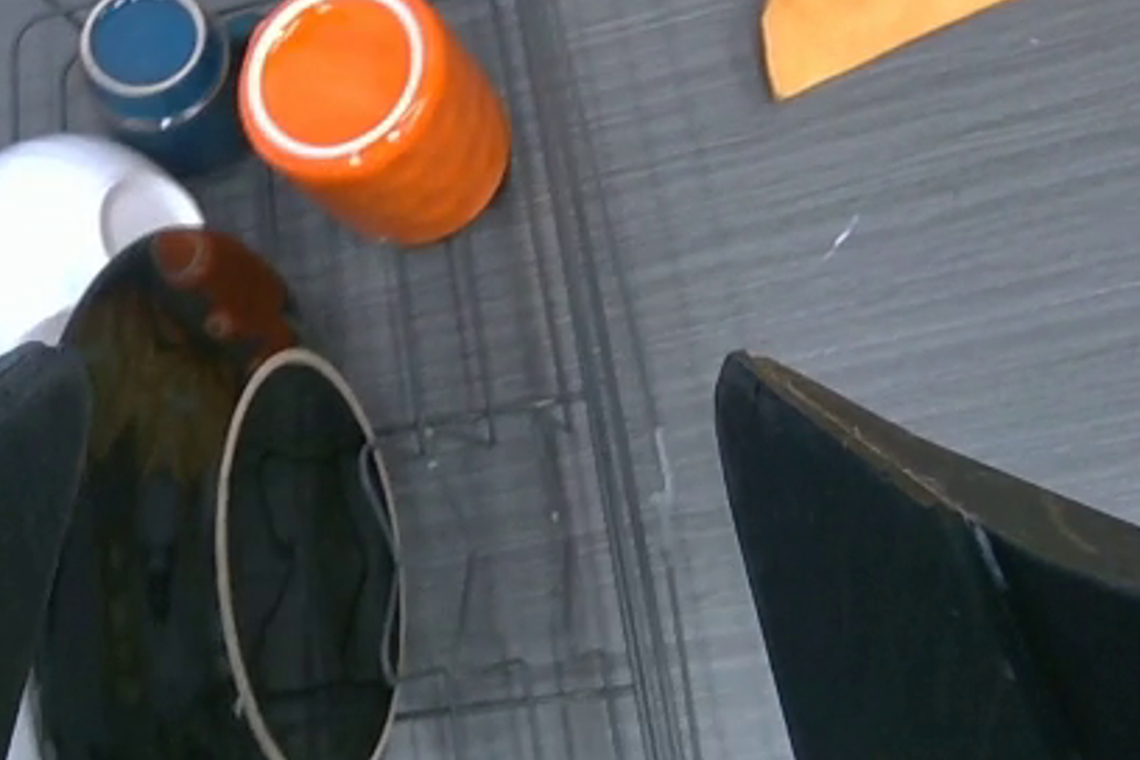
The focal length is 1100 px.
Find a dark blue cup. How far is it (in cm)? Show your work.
Location: (157, 62)
Endpoints: (102, 110), (237, 43)
Size in the image = sqrt((237 - 102)^2 + (110 - 43)^2) = 151 px
Actual size: about 6.2 cm
Depth = focal length * actual size / size in the image = 1100 * 6.2 / 151 = 45.2 cm
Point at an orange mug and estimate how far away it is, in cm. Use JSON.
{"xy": [370, 104], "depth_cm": 39.5}
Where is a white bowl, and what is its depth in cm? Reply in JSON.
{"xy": [34, 219], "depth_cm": 40.6}
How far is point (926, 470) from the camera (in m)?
0.10
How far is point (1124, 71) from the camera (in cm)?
42.7
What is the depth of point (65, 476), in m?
0.14
